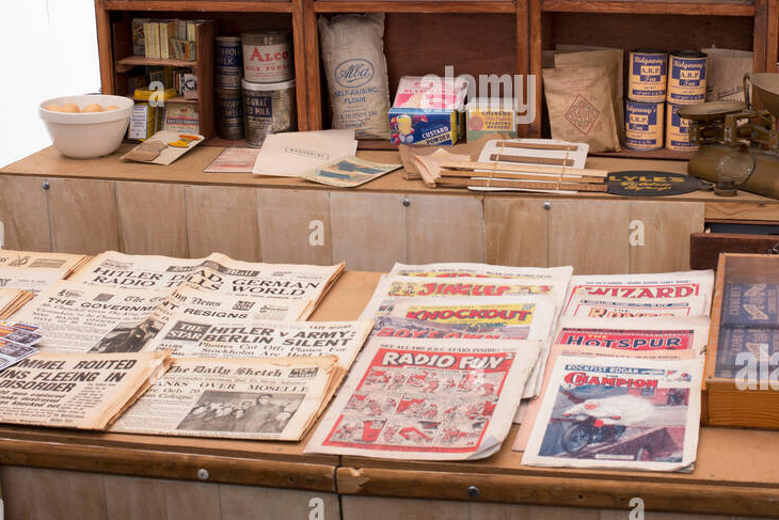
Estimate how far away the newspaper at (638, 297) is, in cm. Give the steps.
Endpoints: (566, 298), (712, 292)
Real size: about 28.7 cm
Size in pixels = sqrt((712 - 566)^2 + (298 - 292)^2) = 146 px
Focal length: about 1200 px
Depth = focal length * real size / size in pixels = 1200 * 28.7 / 146 = 235.9 cm
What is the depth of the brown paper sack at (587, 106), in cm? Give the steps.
Endpoints: (592, 48), (592, 152)
Real size: about 33.4 cm
Size in pixels = 152 - 48 = 104 px
Depth = focal length * real size / size in pixels = 1200 * 33.4 / 104 = 385.4 cm
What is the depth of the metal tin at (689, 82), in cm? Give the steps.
Endpoints: (681, 51), (681, 106)
Real size: about 17.3 cm
Size in pixels = 106 - 51 = 55 px
Depth = focal length * real size / size in pixels = 1200 * 17.3 / 55 = 377.5 cm
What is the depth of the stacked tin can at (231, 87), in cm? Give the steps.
Endpoints: (228, 35), (229, 139)
Real size: about 35.8 cm
Size in pixels = sqrt((229 - 228)^2 + (139 - 35)^2) = 104 px
Depth = focal length * real size / size in pixels = 1200 * 35.8 / 104 = 413.1 cm
